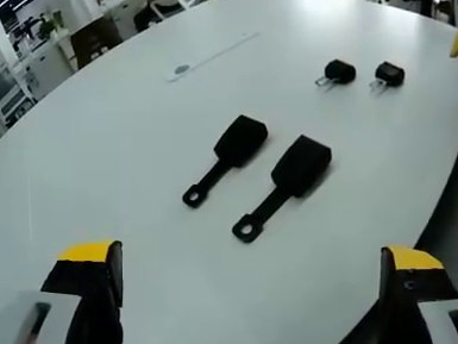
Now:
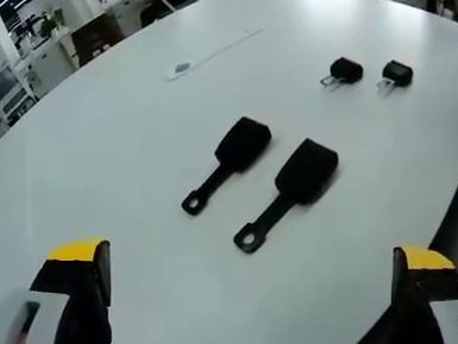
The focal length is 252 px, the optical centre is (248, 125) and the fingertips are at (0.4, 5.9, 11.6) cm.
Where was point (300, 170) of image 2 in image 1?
[295, 164]
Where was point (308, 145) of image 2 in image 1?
[303, 141]
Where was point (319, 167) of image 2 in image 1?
[313, 162]
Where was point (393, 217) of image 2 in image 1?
[383, 211]
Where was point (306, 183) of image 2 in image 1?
[301, 177]
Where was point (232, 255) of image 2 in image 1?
[230, 245]
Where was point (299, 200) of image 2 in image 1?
[294, 193]
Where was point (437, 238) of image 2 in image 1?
[425, 232]
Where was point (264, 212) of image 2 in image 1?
[261, 204]
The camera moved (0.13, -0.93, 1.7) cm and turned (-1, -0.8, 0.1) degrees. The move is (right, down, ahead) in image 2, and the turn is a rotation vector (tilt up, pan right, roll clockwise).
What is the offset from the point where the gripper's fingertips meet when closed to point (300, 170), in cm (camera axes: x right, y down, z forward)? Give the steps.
Match in image 1: (295, 164)
Lens distortion: small
With the camera's turn undone = (295, 164) rotated by (1, 0.8, -0.1) degrees = (299, 160)
Disparity in y = 160 - 170 = -10 px
Pixels from centre = 160 - 125 = 35 px
Depth = (focal length * move down - pixels from centre * move ahead) / disparity = (252 * (-0.93) - 35 * 1.7) / (-10) = (-234.36 - 59.5) / (-10) = -293.86 / (-10) = 29.4 cm
Right of the camera ≈ 6.2 cm
Down from the camera ≈ 5.4 cm
From the fingertips = (right, down, depth) - fingertips = (6.2, 5.4, 29.4) - (0.4, 5.9, 11.6) = (5.8, -0.5, 17.8) cm
Between the fingers? no
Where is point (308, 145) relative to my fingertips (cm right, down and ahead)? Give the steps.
Match in image 1: (303, 141)
Lens distortion: small
With the camera's turn undone = (303, 141) rotated by (1, 0.8, -0.1) degrees = (307, 137)
Disparity in y = 137 - 145 = -8 px, too small to triangulate
Estimated depth ≈ 30.5 cm
Right of the camera ≈ 7.4 cm
Down from the camera ≈ 2.6 cm
From the fingertips = (right, down, depth) - fingertips = (7.4, 2.6, 30.5) - (0.4, 5.9, 11.6) = (7.0, -3.3, 18.9) cm
Between the fingers? no
